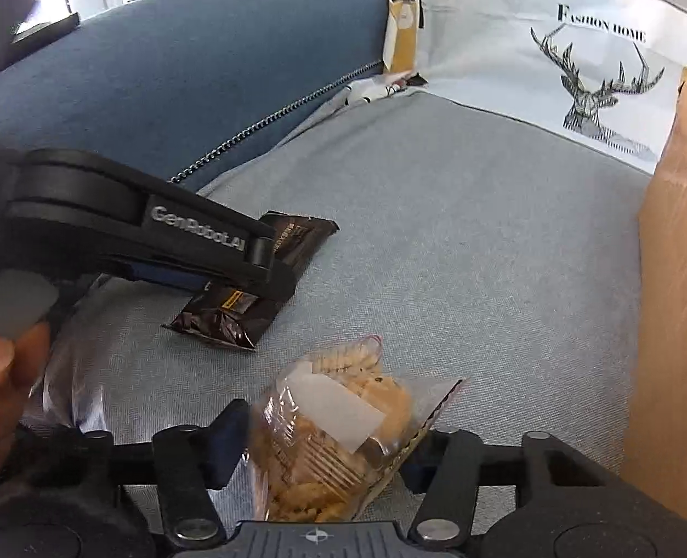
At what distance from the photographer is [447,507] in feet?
0.201

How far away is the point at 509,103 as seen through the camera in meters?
0.432

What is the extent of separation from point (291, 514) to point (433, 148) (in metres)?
0.327

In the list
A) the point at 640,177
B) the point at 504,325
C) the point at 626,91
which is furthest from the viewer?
the point at 626,91

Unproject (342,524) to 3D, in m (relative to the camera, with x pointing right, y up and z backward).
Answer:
(0.000, -0.039, -0.057)

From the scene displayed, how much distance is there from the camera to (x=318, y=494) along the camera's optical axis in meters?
0.095

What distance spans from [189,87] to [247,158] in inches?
3.41

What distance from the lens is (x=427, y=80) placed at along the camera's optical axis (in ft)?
1.660

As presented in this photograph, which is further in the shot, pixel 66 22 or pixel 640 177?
pixel 640 177

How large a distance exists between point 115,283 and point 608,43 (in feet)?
1.971

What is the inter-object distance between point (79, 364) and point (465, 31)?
0.582 metres

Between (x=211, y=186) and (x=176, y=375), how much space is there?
159mm

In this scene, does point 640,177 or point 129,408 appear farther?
point 640,177

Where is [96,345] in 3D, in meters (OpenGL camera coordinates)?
(-0.144, -0.036, -0.206)

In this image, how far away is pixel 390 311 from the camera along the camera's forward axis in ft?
0.733

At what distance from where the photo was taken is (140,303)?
231 millimetres

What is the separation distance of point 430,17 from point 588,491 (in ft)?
1.995

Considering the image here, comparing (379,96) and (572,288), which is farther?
(379,96)

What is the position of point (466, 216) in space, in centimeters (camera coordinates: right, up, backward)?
(8.8, 4.6, -28.1)

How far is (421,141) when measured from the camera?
36.0 centimetres

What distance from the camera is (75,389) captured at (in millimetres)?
184

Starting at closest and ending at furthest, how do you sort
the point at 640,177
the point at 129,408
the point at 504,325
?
the point at 129,408
the point at 504,325
the point at 640,177

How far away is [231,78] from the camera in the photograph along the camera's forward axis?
0.285 m
